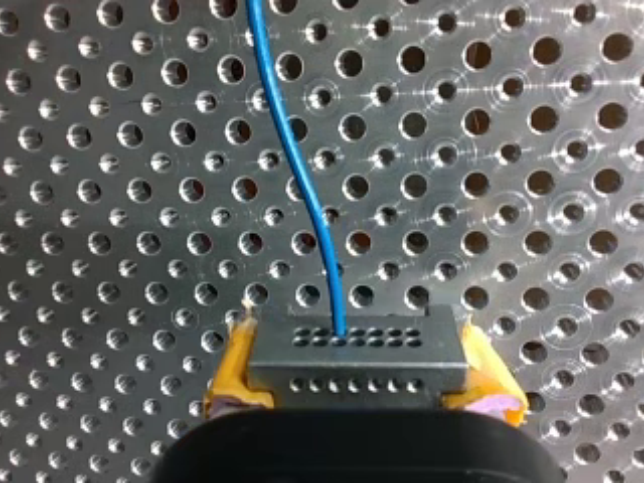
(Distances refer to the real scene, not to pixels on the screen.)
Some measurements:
- how far between pixel (81, 333) and pixel (103, 218)
No need to be exact.
- approx. 5 centimetres
- How far is pixel (582, 389) from me, looking through this camera? No need to be exact.
- approx. 21 centimetres
- I'm wondering how far pixel (230, 111) is from pixel (149, 159). No need to be exact.
- approx. 4 centimetres
- How far away from the viewer does pixel (230, 111) sit? No need to be exact.
- approx. 21 centimetres
- What's the camera depth reading for pixel (81, 333)? No need to be exact.
- approx. 25 centimetres
- Am I right that pixel (59, 367) is closer to the camera than pixel (504, 85), or not? Reply YES or NO.
- NO
- What's the depth to pixel (149, 159)? No need to be exact.
- approx. 22 centimetres
